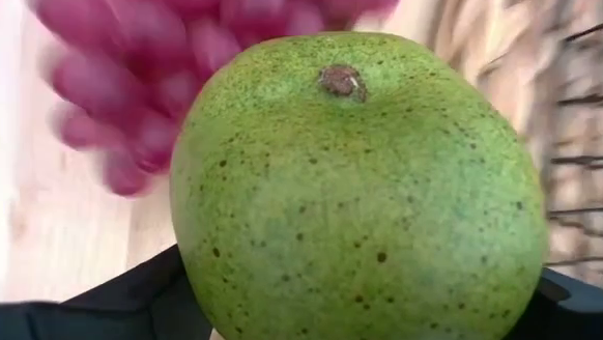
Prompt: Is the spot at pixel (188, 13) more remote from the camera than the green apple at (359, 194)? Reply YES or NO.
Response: YES.

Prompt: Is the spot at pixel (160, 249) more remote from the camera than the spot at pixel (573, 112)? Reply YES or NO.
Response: NO.

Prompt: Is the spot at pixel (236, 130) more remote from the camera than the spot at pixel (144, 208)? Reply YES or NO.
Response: NO.

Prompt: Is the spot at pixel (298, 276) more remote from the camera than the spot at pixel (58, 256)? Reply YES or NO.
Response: NO.

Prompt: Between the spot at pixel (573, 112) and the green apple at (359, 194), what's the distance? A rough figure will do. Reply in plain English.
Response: My estimate is 190 millimetres.

